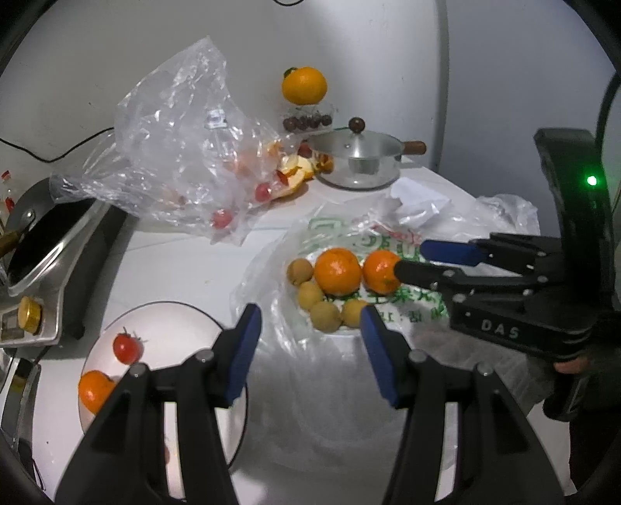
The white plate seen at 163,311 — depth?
Estimated at 18.6 cm.
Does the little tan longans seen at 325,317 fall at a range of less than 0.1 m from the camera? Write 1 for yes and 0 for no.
0
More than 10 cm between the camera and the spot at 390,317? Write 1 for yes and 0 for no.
1
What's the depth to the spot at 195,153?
The spot at 195,153 sits about 26.9 cm away.
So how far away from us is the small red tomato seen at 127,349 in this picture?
About 15.5 cm from the camera.
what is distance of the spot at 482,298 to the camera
9.3 cm.
